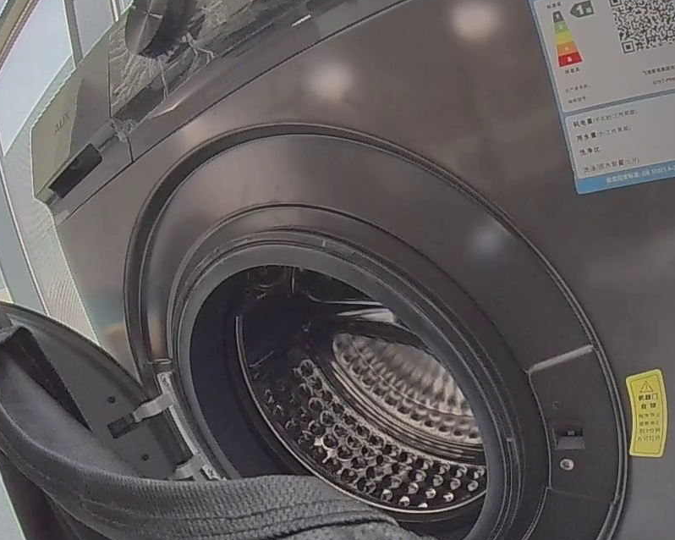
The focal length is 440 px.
Say how far pixel x=611, y=169 is from pixel x=296, y=140.
[1] 180 millimetres
[2] 347 millimetres

1

Need depth of pixel x=296, y=140 from the camera.
[1] 543 millimetres
[2] 135 millimetres
[3] 271 millimetres

3

Which of pixel x=255, y=372 and pixel x=480, y=62 is the camera farther from?
[1] pixel x=480, y=62
[2] pixel x=255, y=372

2

Give me the depth of pixel x=536, y=201.
[1] 719 millimetres
[2] 380 millimetres
[3] 106 millimetres
[4] 200 millimetres

4

What depth does the camera see pixel x=150, y=173 at?
[1] 189 millimetres
[2] 355 millimetres

2

Which is nearer in depth, pixel x=611, y=169 or pixel x=203, y=227?
[1] pixel x=203, y=227
[2] pixel x=611, y=169

2

